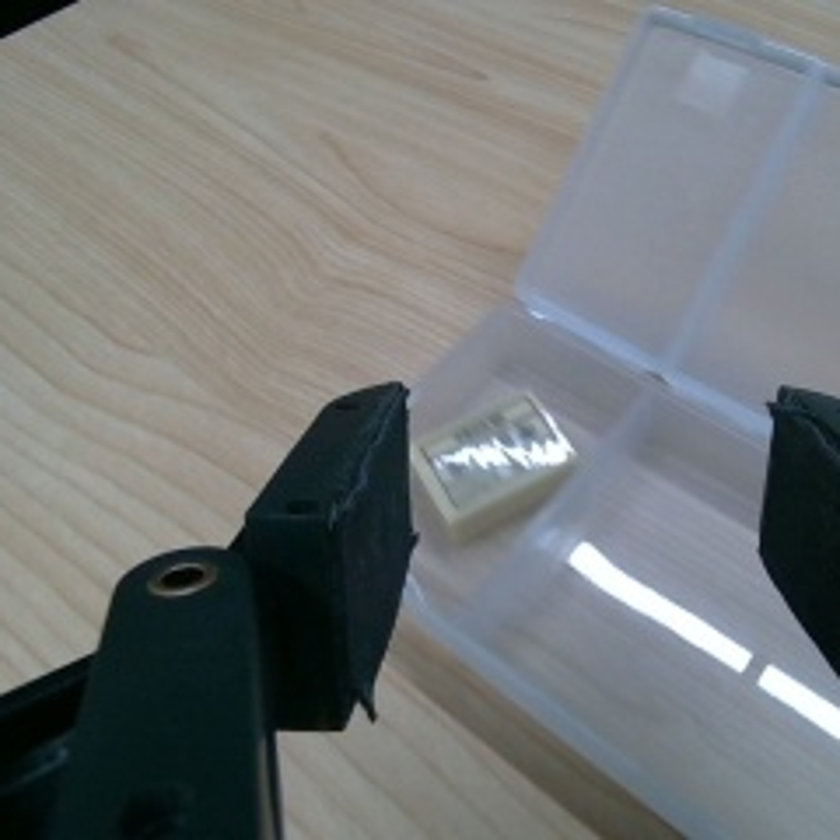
Prompt: Would you mind estimating how wide the small cream eraser located at (x=488, y=463) is, in cm?
Response: 3.4

Prompt: Tell me how far into the scene the small cream eraser located at (x=488, y=463) sits, measured from the camera. (in cm)
Response: 17.9

